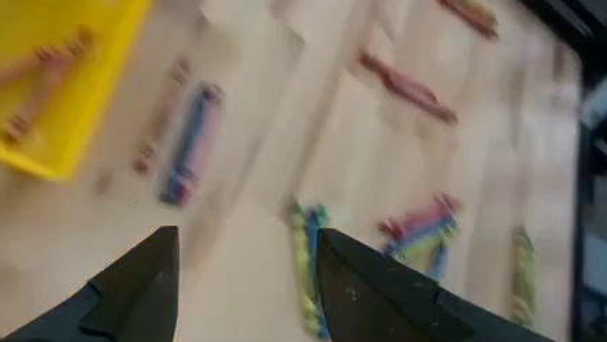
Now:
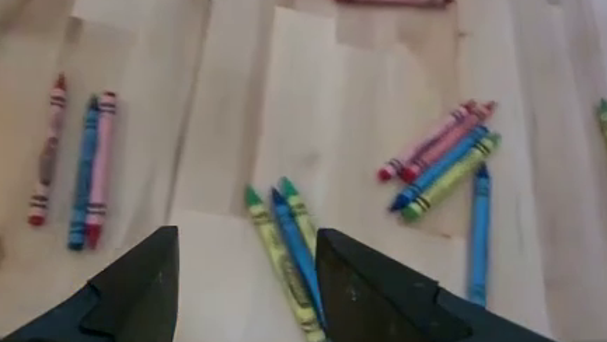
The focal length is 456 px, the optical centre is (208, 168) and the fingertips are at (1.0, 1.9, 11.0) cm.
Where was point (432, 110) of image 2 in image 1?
[422, 191]
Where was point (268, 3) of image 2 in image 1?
[339, 65]
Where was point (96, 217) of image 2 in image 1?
[188, 182]
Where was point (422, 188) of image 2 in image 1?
[403, 245]
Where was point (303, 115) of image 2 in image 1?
[341, 161]
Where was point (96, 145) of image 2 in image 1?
[199, 124]
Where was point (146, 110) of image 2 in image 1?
[237, 112]
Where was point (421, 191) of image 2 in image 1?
[402, 246]
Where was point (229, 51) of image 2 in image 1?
[305, 90]
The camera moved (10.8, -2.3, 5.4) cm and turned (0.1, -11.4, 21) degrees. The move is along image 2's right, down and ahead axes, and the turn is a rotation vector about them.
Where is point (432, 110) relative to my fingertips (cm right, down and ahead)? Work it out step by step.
In image 1: (422, 191)
Lens distortion: small
With the camera's turn undone = (422, 191) rotated by (-0.1, 11.4, -21) degrees = (537, 89)
Disparity in x = 537 − 432 = 105 px
Pixels from centre = 537 − 208 = 329 px
Depth = (focal length × move right − pixels from centre × move ahead) / disparity = (456 × 10.8 − 329 × 5.4) / 105 = (4924.8 − 1776.6) / 105 = 3148.2 / 105 = 30.0 cm
Right of the camera = (x − centre x) × depth / focal length = (432 − 208) × 30.0 / 456 = 14.7 cm
Down from the camera = (y − centre y) × depth / focal length = (110 − 168) × 30.0 / 456 = -3.8 cm
From the fingertips = (right, down, depth) − fingertips = (14.7, -3.8, 30.0) − (1.0, 1.9, 11.0) = (13.7, -5.7, 19.0) cm
Between the fingers? no
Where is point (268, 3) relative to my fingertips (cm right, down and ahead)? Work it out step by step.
In image 1: (339, 65)
Lens distortion: small
With the camera's turn undone = (339, 65) rotated by (-0.1, 11.4, -21) degrees = (392, -2)
Disparity in x = 392 − 268 = 124 px
Pixels from centre = 392 − 208 = 184 px
Depth = (focal length × move right − pixels from centre × move ahead) / disparity = (456 × 10.8 − 184 × 5.4) / 124 = (4924.8 − 993.6) / 124 = 3931.2 / 124 = 31.7 cm
Right of the camera = (x − centre x) × depth / focal length = (268 − 208) × 31.7 / 456 = 4.2 cm
Down from the camera = (y − centre y) × depth / focal length = (3 − 168) × 31.7 / 456 = -11.5 cm
From the fingertips = (right, down, depth) − fingertips = (4.2, -11.5, 31.7) − (1.0, 1.9, 11.0) = (3.2, -13.4, 20.7) cm
Between the fingers? no
